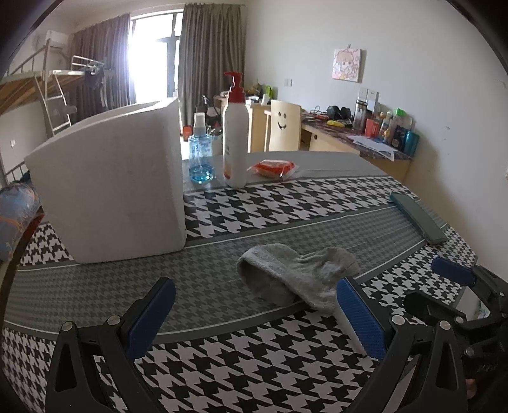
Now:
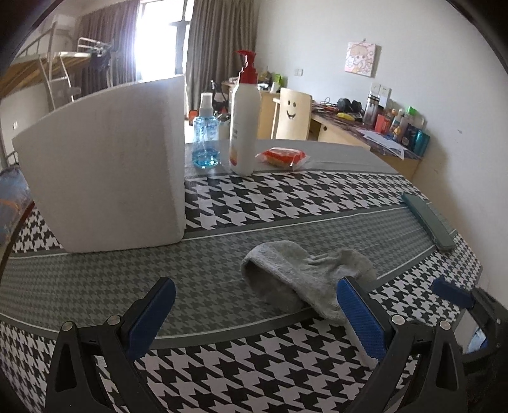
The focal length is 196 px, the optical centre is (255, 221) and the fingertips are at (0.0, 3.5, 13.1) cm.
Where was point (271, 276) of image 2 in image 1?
[263, 274]
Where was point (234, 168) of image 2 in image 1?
[228, 181]
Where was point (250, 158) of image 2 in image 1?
[243, 171]
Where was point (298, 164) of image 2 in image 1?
[288, 174]
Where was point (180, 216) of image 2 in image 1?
[182, 226]
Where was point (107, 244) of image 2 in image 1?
[116, 254]
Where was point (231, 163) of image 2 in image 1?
[226, 177]
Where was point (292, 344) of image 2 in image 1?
[286, 334]
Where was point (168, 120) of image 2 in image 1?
[168, 143]
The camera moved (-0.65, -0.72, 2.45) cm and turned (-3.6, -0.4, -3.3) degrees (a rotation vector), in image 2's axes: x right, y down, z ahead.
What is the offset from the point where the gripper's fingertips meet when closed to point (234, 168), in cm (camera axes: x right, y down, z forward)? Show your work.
In image 1: (228, 181)
Lens distortion: small
With the camera's turn undone = (228, 181) rotated by (3.6, 0.4, 3.3) degrees = (232, 167)
Parallax in x = 232 - 234 = -2 px, too small to triangulate
Depth ≈ 30.6 cm
Right of the camera ≈ -3.4 cm
Down from the camera ≈ -8.5 cm
Offset = (right, down, depth) - fingertips = (-3.4, -8.5, 30.6) - (0.0, 3.5, 13.1) = (-3.4, -12.0, 17.5) cm
Between the fingers? no
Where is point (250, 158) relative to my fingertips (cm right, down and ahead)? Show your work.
In image 1: (243, 171)
Lens distortion: small
With the camera's turn undone = (243, 171) rotated by (3.6, 0.4, 3.3) degrees = (247, 157)
Parallax in x = 247 - 250 = -3 px, too small to triangulate
Depth ≈ 29.4 cm
Right of the camera ≈ -0.8 cm
Down from the camera ≈ -9.8 cm
Offset = (right, down, depth) - fingertips = (-0.8, -9.8, 29.4) - (0.0, 3.5, 13.1) = (-0.8, -13.3, 16.3) cm
Between the fingers? no
